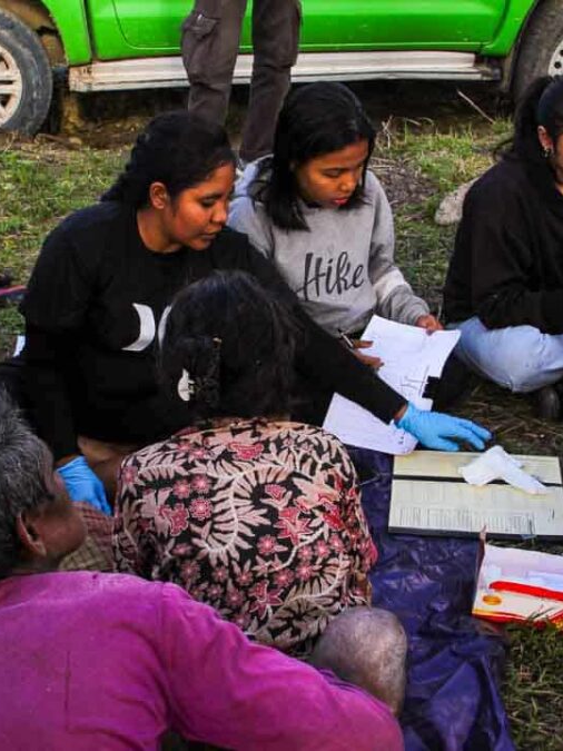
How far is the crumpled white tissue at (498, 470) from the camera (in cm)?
326.2
